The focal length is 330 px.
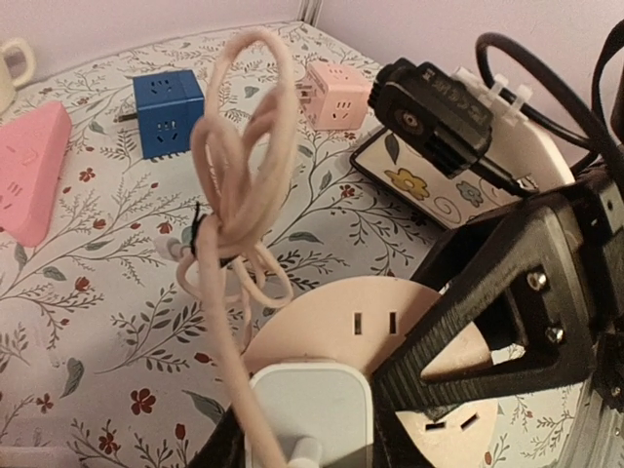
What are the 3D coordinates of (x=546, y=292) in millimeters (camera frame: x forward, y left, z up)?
(87, -77, -20)

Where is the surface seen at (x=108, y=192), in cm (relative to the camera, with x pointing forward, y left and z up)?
(24.6, 16.9, 3.1)

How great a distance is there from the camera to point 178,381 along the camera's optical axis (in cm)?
17.9

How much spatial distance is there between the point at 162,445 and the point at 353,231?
0.218 meters

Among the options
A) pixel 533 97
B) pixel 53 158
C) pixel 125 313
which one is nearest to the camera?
pixel 125 313

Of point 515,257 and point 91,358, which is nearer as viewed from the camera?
point 515,257

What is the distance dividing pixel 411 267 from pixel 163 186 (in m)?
0.223

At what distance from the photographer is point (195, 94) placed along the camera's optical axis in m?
0.255

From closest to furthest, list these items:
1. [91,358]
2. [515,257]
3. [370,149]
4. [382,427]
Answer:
[382,427] < [515,257] < [91,358] < [370,149]

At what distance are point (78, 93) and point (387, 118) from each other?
38.0 cm

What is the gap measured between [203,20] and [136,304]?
1.651ft

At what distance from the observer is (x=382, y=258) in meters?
0.272

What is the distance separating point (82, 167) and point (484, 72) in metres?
0.314

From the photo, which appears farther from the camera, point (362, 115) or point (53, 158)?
point (362, 115)

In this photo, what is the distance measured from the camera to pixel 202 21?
1.574ft

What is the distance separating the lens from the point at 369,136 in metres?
0.375

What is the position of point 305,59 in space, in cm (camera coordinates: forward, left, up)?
(47.0, 0.5, 26.3)

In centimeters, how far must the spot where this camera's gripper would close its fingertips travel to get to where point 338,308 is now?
3.2

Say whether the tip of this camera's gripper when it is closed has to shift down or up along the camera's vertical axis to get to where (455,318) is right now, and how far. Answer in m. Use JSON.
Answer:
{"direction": "up", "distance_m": 0.024}

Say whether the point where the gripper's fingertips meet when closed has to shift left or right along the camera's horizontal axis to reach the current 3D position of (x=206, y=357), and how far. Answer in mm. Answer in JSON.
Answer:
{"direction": "left", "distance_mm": 65}

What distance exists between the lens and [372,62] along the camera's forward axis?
0.528 meters

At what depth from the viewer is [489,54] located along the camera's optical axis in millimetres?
425

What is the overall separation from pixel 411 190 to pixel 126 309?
0.269 metres

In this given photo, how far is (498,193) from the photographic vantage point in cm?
36.2

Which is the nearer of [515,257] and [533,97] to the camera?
[515,257]

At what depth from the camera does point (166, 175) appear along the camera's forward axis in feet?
0.891

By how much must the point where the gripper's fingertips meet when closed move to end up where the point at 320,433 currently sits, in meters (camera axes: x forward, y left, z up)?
(-0.023, -0.002, 0.002)
